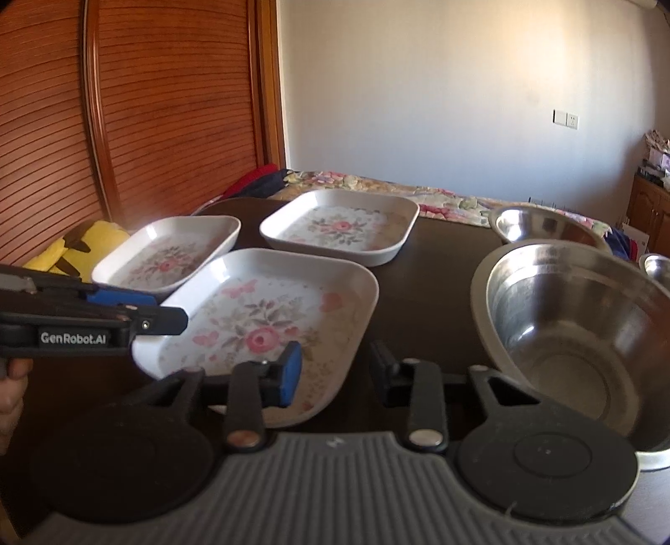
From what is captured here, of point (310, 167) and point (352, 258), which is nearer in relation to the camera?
point (352, 258)

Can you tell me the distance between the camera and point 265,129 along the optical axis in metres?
1.152

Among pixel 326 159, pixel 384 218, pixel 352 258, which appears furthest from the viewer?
pixel 326 159

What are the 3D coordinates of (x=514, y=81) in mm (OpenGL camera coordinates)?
(1034, 1141, -1336)

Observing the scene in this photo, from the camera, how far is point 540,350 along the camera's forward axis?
17.2 centimetres

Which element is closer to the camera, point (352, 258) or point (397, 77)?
point (352, 258)

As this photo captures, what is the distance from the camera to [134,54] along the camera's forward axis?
55.0cm

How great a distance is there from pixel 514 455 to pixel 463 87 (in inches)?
78.28

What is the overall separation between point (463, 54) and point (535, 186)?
3.011ft

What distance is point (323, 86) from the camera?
6.019 feet

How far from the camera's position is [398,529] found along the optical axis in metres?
0.034

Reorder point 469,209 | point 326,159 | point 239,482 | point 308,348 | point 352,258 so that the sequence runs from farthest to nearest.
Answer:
point 326,159, point 469,209, point 352,258, point 308,348, point 239,482

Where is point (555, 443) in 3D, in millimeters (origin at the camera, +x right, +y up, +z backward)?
(46, -35, -46)

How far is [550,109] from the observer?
4.324 feet

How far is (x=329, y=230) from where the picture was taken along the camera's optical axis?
33.1 centimetres

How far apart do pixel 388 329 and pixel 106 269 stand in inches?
11.64

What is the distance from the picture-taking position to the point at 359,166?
2.053 metres

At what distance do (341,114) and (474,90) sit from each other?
2.927ft

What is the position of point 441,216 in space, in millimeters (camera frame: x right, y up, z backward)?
(359, 206, -1028)

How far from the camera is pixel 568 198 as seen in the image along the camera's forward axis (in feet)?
4.994

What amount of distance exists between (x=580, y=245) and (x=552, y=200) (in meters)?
1.900

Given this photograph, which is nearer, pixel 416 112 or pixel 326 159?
pixel 416 112

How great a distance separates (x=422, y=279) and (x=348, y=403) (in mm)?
131
